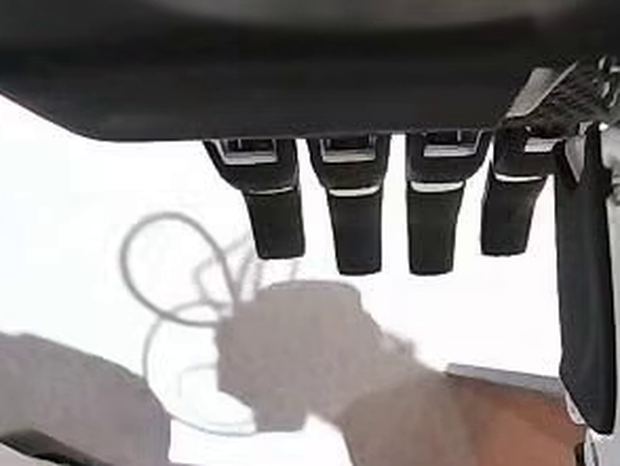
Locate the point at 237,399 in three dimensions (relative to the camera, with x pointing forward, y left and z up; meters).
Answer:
(0.468, 0.050, -0.116)

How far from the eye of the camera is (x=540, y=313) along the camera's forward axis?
0.519m

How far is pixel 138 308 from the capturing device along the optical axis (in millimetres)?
479

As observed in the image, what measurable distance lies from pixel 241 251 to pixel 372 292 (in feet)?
0.328

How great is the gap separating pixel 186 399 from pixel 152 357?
37 millimetres

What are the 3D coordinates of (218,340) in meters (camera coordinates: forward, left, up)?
(0.479, 0.063, -0.076)

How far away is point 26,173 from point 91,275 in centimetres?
8.3

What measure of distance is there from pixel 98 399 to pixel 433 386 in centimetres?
23.3

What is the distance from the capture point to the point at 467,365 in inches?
19.41

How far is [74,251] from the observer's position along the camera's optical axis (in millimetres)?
487

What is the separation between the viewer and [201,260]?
0.495 metres

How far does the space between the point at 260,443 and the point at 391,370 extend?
0.108 meters

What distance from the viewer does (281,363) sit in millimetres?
480

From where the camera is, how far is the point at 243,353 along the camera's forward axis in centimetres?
47.9

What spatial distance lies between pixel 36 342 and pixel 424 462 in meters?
0.277

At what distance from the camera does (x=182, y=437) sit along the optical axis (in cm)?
45.7

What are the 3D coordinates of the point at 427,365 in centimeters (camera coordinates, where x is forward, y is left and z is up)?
(49.4, -8.8, -10.0)

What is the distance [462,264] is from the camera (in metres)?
0.522
